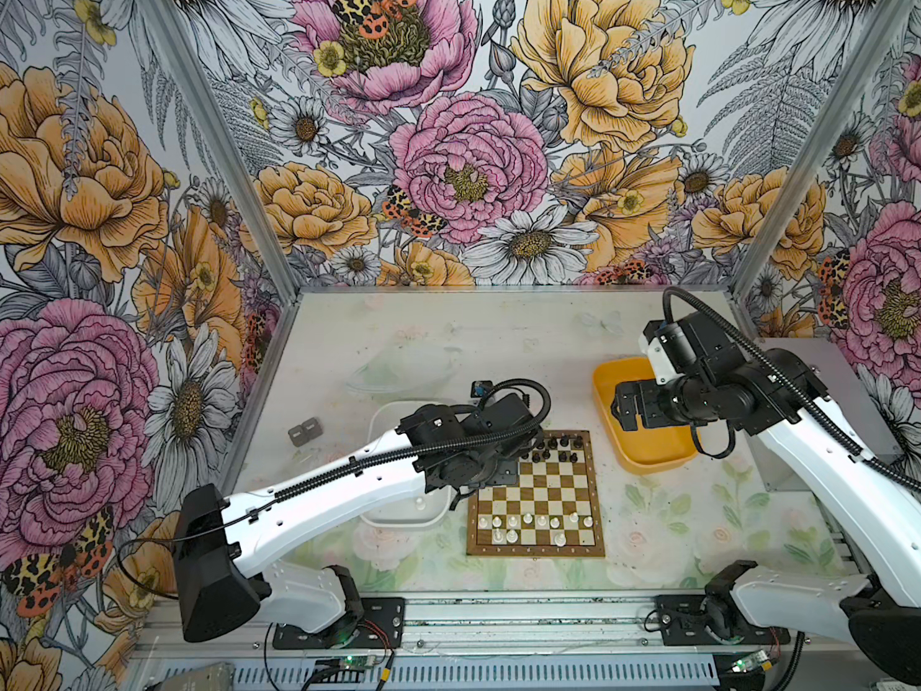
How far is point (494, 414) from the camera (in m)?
0.556
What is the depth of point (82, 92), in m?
0.647
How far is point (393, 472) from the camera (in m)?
0.467
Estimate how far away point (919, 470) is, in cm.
75.9
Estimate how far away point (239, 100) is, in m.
0.917
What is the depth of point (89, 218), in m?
0.656
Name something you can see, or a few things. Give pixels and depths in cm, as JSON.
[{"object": "small grey bracket", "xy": [311, 428], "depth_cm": 96.2}, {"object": "aluminium base rail", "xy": [438, 624], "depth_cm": 76.6}]
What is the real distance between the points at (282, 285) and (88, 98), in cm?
61.4
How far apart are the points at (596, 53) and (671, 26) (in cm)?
13.3
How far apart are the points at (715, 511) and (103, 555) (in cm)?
99.3
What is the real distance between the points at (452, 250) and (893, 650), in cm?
102.8
